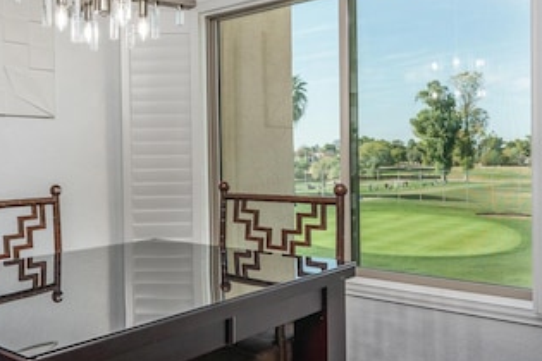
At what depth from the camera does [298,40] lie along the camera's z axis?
3067 mm

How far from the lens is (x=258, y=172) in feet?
10.6

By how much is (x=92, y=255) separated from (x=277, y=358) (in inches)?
31.5

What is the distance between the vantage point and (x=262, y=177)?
3.22 meters

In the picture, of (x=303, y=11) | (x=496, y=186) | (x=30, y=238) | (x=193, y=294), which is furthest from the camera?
(x=303, y=11)

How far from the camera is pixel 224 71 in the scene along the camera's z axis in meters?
3.33

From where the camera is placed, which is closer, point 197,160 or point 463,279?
point 463,279

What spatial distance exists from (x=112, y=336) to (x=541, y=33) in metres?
1.95

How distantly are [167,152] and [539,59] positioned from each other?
184 centimetres

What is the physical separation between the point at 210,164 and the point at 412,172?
113 centimetres

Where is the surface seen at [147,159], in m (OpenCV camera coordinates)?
(-0.72, -0.12, 3.18)

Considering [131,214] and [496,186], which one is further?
[131,214]

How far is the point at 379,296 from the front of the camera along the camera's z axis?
2.72 m

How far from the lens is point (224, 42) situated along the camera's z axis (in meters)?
3.33

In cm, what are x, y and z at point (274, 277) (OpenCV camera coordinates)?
(0, 30, 181)

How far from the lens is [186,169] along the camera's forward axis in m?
3.21

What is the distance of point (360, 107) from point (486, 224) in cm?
76

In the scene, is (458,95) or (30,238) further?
(458,95)

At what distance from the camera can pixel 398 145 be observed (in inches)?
110

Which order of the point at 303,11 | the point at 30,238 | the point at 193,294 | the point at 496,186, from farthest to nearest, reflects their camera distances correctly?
1. the point at 303,11
2. the point at 496,186
3. the point at 30,238
4. the point at 193,294

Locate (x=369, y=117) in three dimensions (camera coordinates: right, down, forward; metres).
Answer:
(0.45, -0.31, 2.84)

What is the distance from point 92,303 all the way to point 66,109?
1.71m

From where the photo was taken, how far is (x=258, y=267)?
6.45ft
